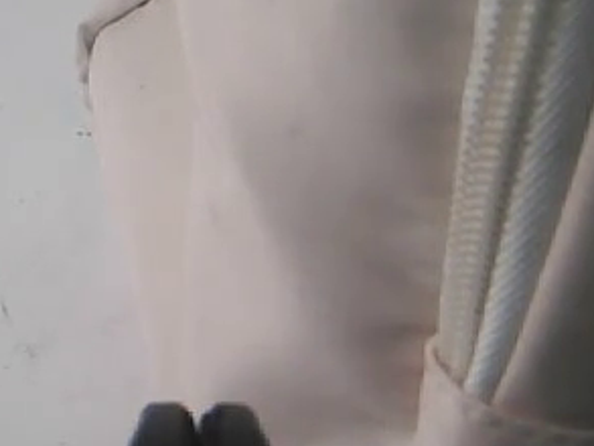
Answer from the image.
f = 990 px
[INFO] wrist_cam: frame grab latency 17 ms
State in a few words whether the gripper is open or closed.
Closed or nearly closed
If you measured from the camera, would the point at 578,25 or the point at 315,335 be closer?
That's the point at 578,25.
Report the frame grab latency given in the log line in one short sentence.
The frame grab latency was 17 ms.
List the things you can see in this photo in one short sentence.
A pale pinkish-beige fabric item with ribbed cream straps lies on a whitish surface, with two dark gripper tips at the bottom edge.
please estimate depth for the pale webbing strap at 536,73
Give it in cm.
Its depth is about 10.0 cm.
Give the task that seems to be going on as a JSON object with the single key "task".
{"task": "handling a pale fabric item with ribbed straps"}
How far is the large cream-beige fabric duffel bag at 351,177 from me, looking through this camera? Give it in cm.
11.7 cm or so.
